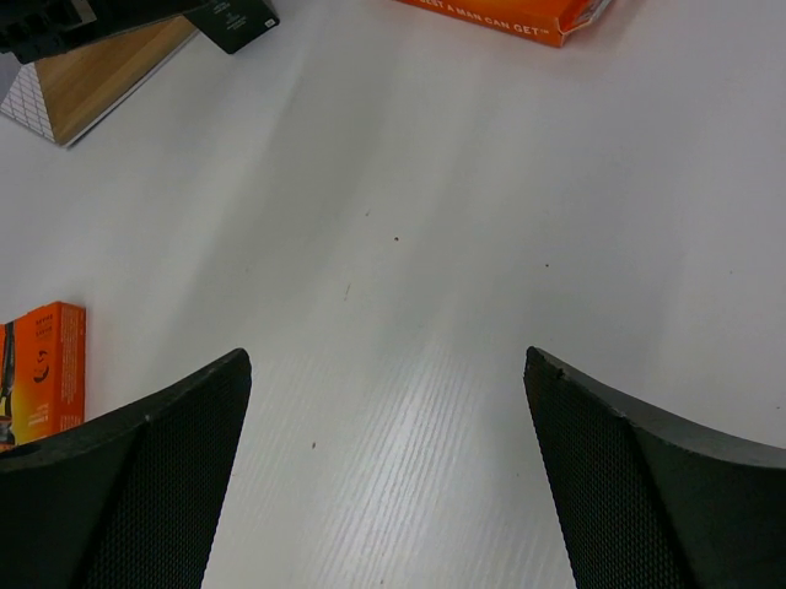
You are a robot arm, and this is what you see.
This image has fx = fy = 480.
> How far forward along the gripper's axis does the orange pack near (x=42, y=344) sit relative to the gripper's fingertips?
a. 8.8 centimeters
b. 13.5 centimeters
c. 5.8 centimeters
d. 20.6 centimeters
b
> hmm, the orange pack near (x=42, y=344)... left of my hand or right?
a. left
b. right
a
